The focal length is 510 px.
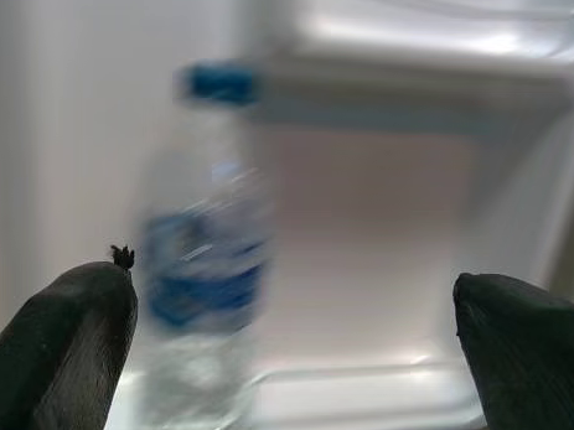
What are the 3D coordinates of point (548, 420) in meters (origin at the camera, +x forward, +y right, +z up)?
(0.071, 0.036, -0.029)

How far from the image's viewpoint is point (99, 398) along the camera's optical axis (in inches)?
3.07

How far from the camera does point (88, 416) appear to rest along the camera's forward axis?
2.89 inches

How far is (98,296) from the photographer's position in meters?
0.077

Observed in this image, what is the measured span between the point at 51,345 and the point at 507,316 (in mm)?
69

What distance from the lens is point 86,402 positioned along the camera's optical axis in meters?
0.072

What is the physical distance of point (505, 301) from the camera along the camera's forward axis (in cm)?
8.6

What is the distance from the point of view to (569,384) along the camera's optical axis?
0.221 ft

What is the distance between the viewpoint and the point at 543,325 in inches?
2.98

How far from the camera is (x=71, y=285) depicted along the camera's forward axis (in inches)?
3.06

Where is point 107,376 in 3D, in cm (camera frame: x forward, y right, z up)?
(8.2, -3.0, -2.7)

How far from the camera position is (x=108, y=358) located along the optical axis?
0.267 feet

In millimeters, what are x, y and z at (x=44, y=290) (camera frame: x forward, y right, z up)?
(78, -39, -12)
